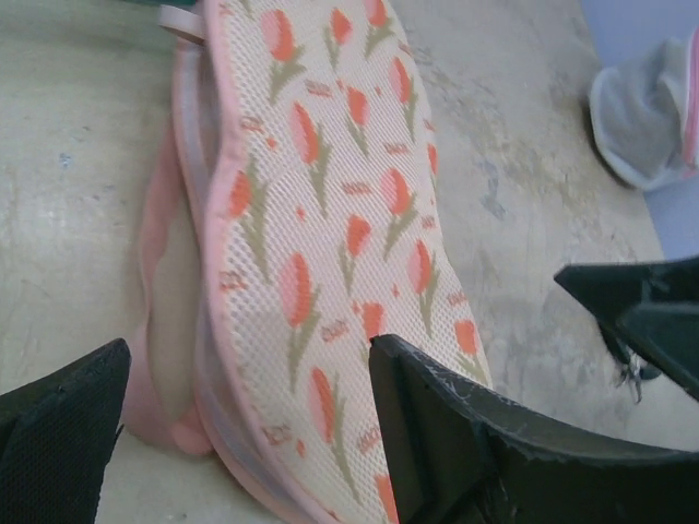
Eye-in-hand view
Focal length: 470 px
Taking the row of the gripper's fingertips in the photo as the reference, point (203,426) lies below it.
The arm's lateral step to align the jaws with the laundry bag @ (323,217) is 27 mm right.
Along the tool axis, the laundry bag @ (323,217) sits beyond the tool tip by 77 mm.
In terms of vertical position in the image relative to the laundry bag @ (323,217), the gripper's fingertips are further down.
